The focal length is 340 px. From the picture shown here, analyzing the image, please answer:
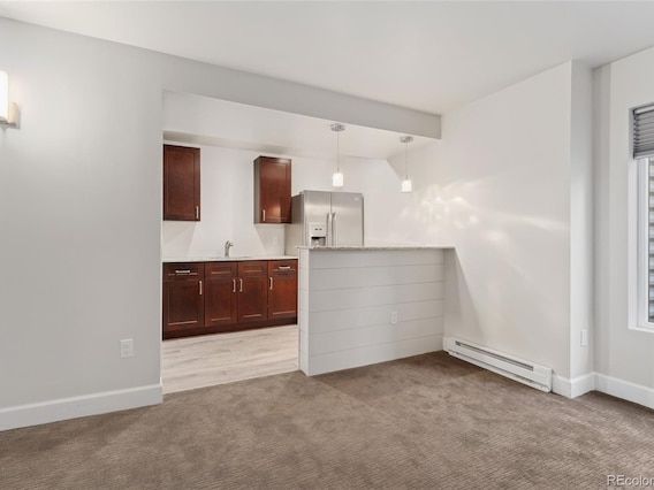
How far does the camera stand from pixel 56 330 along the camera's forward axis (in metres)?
2.26

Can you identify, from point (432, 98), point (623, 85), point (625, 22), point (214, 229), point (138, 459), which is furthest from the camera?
point (214, 229)

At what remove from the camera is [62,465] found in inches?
70.5

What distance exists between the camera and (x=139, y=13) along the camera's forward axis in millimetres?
2073

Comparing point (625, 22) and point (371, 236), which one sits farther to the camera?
point (371, 236)

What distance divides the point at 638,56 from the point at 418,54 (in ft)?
5.32

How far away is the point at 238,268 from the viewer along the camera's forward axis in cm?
455

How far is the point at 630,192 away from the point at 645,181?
5.7 inches

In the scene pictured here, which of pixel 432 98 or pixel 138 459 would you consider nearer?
pixel 138 459

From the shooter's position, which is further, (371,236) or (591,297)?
(371,236)

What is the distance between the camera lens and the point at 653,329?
2.63 meters

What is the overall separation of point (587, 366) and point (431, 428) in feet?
5.22

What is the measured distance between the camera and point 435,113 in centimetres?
385

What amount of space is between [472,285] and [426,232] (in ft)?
2.82

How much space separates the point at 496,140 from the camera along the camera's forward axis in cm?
330

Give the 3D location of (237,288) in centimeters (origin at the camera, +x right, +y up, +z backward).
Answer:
(-119, -57, -454)

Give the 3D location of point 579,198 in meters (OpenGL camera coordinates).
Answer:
(1.99, 0.37, -2.81)

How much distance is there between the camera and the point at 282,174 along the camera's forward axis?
17.3ft

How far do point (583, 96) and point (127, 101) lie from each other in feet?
11.5

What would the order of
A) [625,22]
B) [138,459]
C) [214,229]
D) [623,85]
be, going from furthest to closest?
[214,229]
[623,85]
[625,22]
[138,459]

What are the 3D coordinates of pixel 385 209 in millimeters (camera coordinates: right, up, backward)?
(829, 506, -5000)

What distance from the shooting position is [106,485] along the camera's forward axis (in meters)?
1.65

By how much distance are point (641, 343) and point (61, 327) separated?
4154mm
